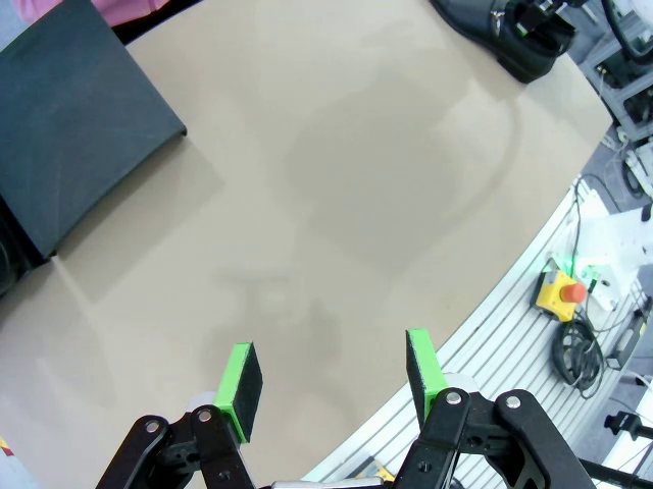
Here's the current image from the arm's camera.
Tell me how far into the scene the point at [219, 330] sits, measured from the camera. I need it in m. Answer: 0.402
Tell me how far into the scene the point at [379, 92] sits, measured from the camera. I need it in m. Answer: 0.480
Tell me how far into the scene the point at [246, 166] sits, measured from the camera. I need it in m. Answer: 0.430
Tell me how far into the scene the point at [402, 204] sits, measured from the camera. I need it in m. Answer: 0.465
